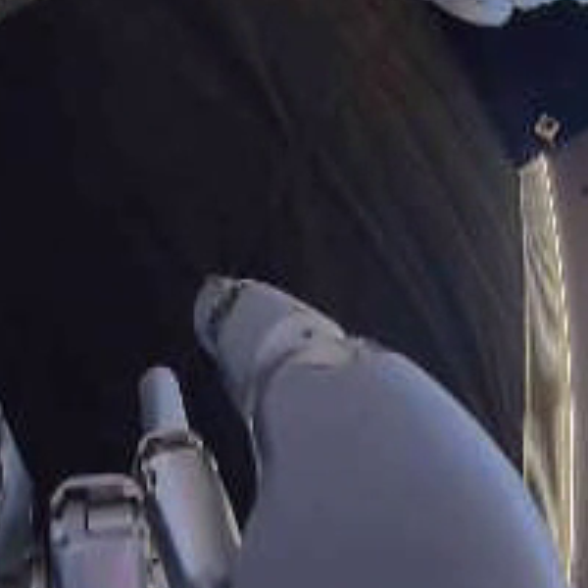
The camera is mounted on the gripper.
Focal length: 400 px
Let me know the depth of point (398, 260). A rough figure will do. 102 centimetres
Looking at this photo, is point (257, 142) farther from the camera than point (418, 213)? no
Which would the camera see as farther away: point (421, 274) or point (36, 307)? point (421, 274)
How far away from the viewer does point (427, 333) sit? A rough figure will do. 100 centimetres
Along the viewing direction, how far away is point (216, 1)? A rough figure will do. 95 centimetres
